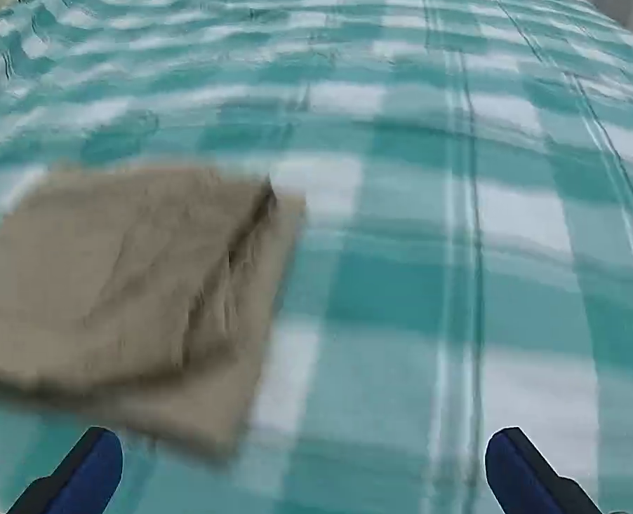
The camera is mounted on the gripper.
which farther the spot at x=225, y=137 or the spot at x=269, y=384:
The spot at x=225, y=137
nearest to cam (the spot at x=314, y=97|the spot at x=4, y=463):
The spot at x=4, y=463
depth gap the spot at x=187, y=64 vs the spot at x=43, y=457:
15.5 inches
range the spot at x=269, y=384 to the spot at x=4, y=463:
7.3 inches
the spot at x=318, y=234 camera range:
12.1 inches
